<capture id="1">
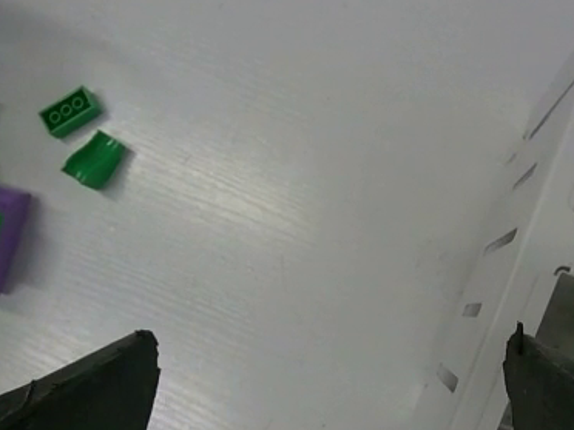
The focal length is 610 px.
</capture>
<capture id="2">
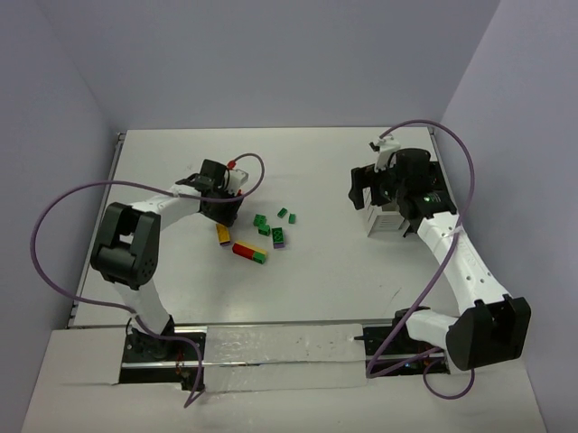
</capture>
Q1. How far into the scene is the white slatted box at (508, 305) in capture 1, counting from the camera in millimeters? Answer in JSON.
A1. {"estimate_mm": 201}

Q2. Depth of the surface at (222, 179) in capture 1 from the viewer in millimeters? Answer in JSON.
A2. {"estimate_mm": 364}

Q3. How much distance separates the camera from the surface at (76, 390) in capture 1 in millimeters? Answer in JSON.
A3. {"estimate_mm": 109}

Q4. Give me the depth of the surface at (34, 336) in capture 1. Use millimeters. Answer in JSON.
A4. {"estimate_mm": 368}

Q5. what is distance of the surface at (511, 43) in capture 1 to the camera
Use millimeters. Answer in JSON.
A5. {"estimate_mm": 347}

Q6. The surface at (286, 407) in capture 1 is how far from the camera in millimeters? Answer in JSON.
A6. {"estimate_mm": 335}

